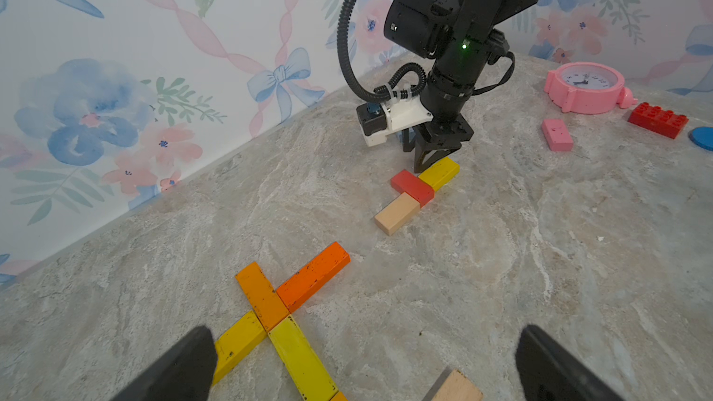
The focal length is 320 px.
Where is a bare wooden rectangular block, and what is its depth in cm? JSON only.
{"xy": [404, 207], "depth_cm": 43.1}
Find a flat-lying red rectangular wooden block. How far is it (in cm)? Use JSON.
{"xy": [332, 260], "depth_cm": 38.5}
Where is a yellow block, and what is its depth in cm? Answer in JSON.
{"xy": [310, 375], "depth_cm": 29.8}
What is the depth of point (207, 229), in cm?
46.2
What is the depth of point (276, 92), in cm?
63.8
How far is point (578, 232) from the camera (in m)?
0.387
